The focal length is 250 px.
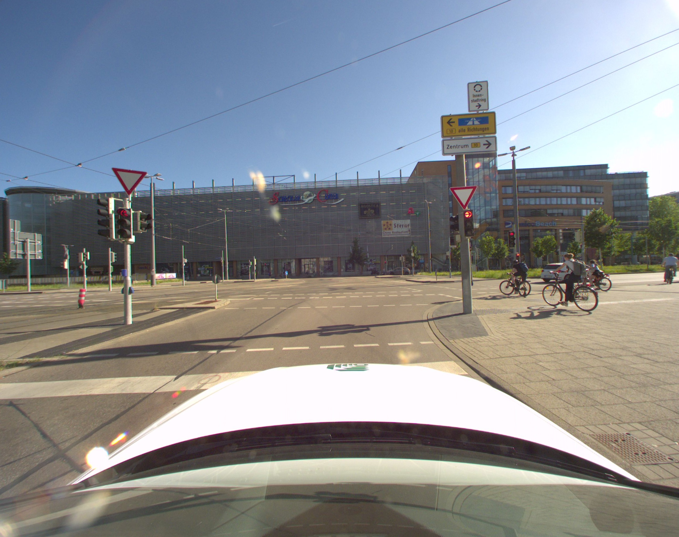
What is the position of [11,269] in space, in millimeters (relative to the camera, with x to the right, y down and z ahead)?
(-74334, 637, 56780)

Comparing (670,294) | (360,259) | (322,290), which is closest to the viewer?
(670,294)

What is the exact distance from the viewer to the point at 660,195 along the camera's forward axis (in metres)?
79.3

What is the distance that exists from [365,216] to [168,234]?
166ft

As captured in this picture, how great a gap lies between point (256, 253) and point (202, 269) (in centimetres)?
1477

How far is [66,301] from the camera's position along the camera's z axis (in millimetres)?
14233

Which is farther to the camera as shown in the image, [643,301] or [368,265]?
[368,265]

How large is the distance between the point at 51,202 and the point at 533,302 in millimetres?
103696

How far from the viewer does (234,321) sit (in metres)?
7.42

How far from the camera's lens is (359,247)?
54006 mm

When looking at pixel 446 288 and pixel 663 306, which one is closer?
pixel 663 306

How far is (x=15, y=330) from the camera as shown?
258 inches

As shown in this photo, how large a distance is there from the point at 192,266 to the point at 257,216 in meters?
21.0

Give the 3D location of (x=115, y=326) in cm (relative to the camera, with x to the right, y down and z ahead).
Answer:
(-623, 160, 692)

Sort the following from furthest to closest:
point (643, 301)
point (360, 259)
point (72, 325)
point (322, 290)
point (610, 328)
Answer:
point (360, 259)
point (322, 290)
point (643, 301)
point (72, 325)
point (610, 328)

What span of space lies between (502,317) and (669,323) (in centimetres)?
302

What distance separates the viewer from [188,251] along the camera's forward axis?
6537 cm

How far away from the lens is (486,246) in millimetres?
43891

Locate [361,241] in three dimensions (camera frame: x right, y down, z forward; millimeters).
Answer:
(4136, -6110, 62575)

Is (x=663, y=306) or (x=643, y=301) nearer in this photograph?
(x=663, y=306)

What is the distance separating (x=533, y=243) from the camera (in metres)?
66.4

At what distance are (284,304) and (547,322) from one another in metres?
8.90

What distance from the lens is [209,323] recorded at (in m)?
7.19
